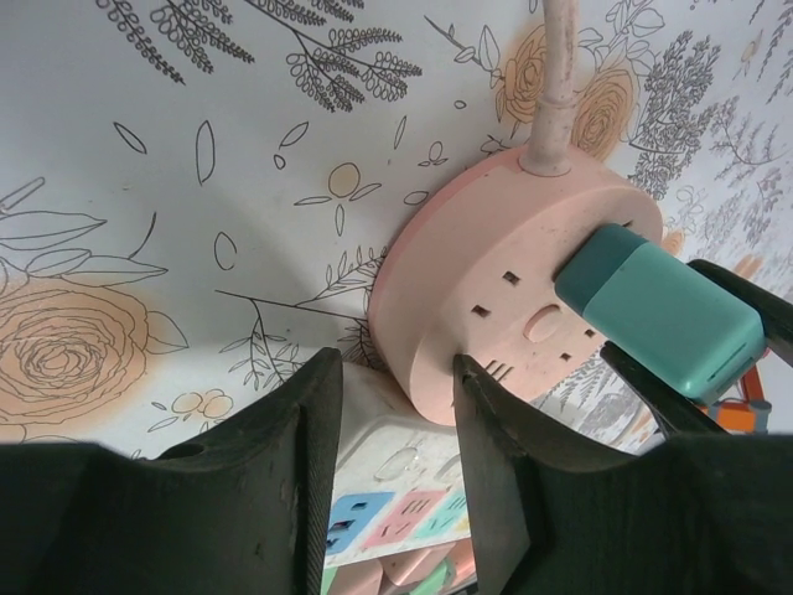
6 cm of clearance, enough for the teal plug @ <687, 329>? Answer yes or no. Yes.
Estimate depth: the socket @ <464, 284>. 12.7 cm.
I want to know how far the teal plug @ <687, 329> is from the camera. 11.7 cm.
